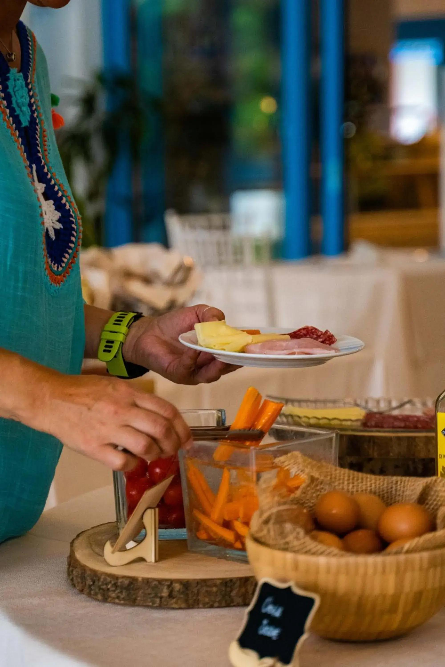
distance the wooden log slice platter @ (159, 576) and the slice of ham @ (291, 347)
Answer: ~1.1ft
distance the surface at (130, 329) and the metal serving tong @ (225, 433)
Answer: ~1.3ft
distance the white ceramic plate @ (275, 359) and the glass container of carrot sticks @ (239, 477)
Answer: ~0.6ft
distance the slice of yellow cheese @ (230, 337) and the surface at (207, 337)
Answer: ~0.1ft
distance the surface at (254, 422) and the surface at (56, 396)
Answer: ~1.0ft
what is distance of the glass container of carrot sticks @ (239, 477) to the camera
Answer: ~4.8ft
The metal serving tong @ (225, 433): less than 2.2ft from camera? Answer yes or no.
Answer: no
